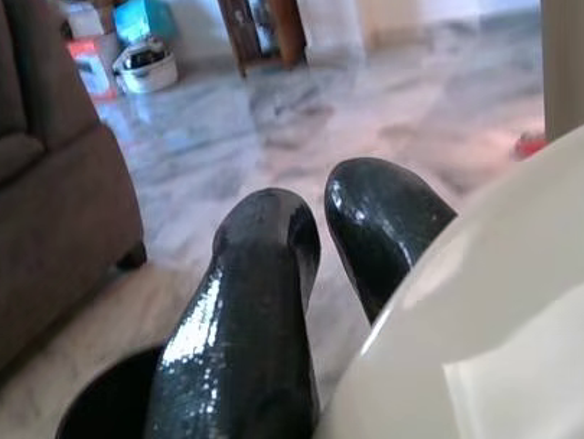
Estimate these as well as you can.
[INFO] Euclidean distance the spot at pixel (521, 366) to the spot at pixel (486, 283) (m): 0.014
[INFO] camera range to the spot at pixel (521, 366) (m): 0.077
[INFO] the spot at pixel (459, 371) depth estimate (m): 0.083
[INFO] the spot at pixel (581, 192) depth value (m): 0.092
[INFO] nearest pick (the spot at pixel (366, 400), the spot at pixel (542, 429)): spot at pixel (542, 429)
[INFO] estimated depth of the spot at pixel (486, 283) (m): 0.088
